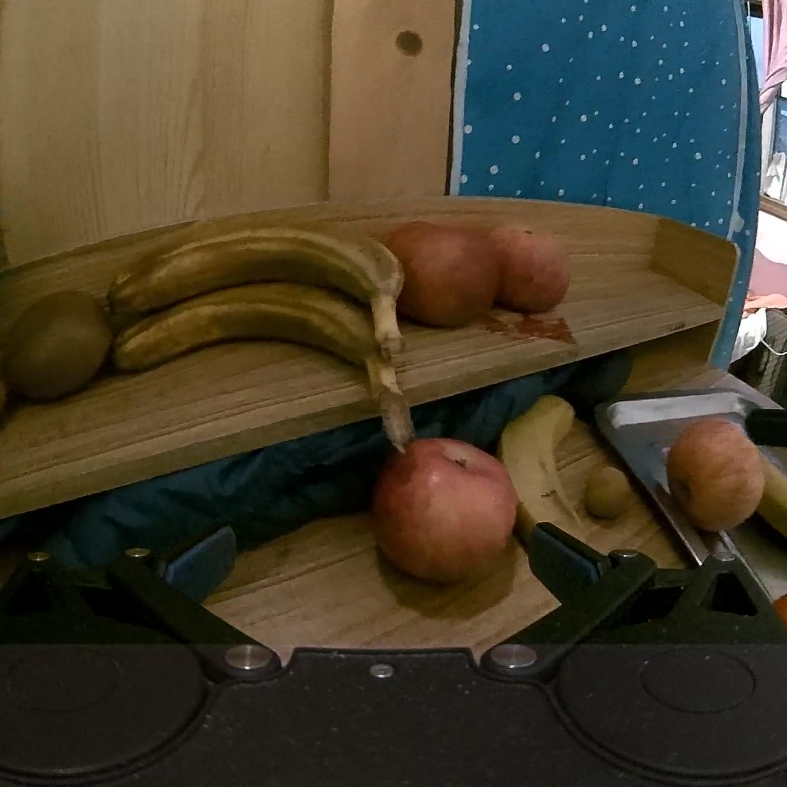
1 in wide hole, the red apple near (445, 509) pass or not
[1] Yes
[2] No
2

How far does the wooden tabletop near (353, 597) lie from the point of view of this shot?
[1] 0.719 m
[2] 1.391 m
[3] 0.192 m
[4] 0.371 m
3

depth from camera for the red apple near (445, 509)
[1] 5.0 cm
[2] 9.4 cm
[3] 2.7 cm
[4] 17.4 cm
4

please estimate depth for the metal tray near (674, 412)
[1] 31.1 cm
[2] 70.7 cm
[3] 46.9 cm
1

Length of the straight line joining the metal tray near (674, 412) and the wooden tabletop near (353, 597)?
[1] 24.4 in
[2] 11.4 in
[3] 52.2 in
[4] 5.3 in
2

